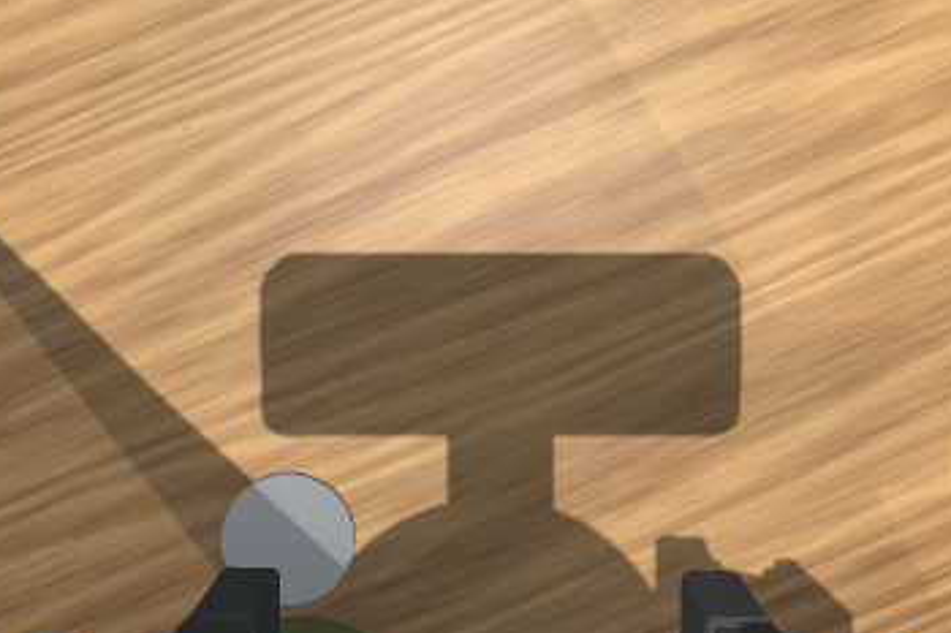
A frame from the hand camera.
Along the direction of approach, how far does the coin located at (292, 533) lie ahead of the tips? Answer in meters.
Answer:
0.035 m
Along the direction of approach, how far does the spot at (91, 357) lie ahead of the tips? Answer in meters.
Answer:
0.037 m
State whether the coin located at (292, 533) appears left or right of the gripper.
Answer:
left
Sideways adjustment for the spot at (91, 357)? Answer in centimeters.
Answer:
7.6 cm to the left
